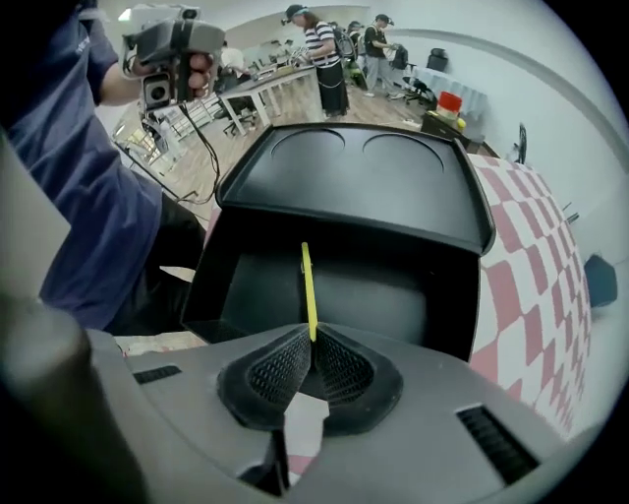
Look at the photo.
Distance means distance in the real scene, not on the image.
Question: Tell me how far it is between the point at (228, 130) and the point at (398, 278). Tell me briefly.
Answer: Roughly 3.274 metres in a straight line.

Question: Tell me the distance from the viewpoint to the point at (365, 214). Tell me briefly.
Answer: It's 0.103 metres away.

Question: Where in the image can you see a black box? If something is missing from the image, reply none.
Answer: (334, 286)

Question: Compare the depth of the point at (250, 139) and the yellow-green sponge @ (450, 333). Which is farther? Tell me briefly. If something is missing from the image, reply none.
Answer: none

